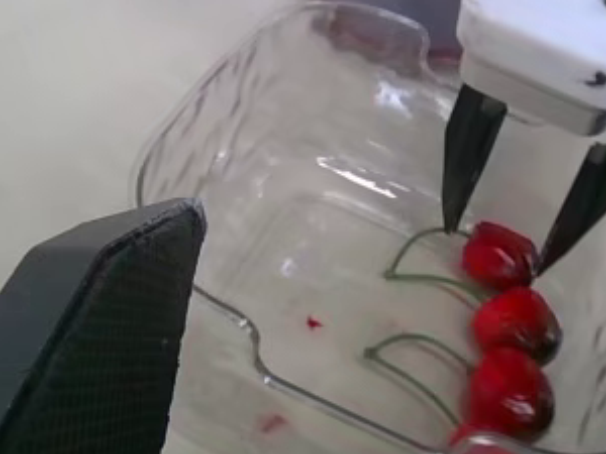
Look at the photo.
How wide does the cherry at pixel 516,317 measure in millimeters?

29

Could you estimate how far the cherry at pixel 516,317 is from the camera in millimeters?

270

